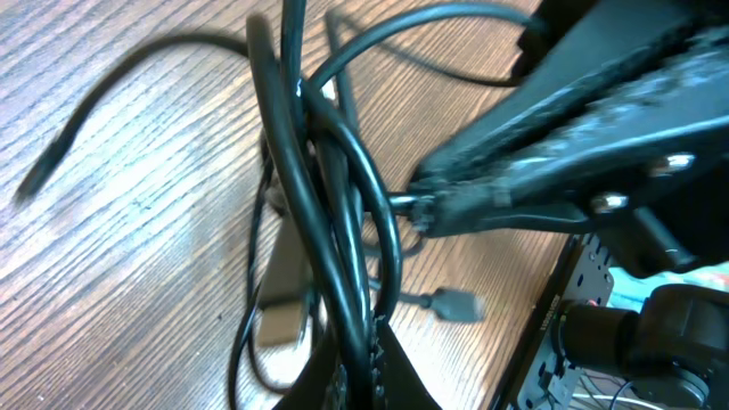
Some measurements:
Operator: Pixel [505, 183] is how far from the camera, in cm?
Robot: It's about 8 cm away.
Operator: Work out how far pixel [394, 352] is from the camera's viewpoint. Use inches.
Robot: I'd say 3 in.
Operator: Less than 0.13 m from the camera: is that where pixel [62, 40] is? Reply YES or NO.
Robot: NO
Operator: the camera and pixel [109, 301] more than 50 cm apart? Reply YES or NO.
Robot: NO
